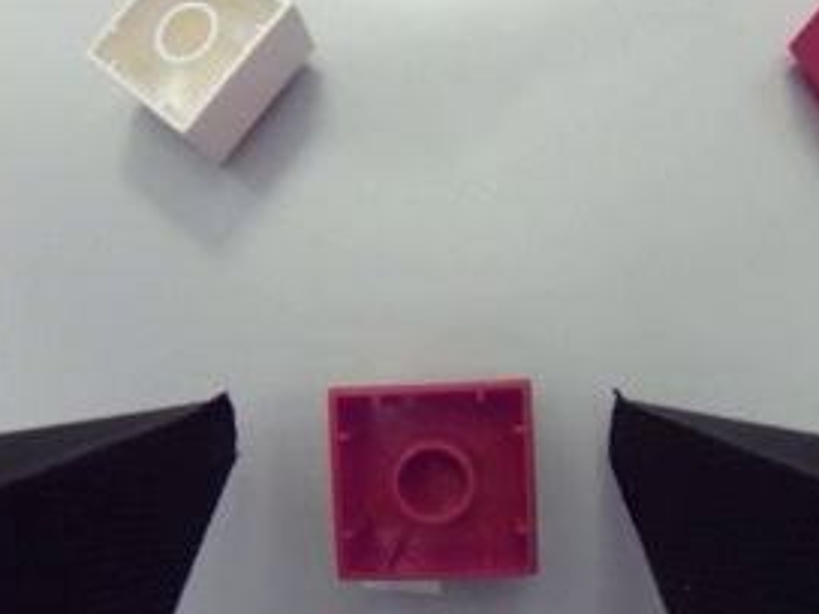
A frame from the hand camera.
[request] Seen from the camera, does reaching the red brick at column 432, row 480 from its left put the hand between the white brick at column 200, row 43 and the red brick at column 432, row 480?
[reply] Yes.
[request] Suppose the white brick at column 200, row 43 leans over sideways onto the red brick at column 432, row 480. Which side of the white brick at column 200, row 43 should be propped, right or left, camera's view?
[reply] Right.
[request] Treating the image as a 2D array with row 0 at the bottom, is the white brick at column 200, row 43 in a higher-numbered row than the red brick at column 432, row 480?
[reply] Yes.
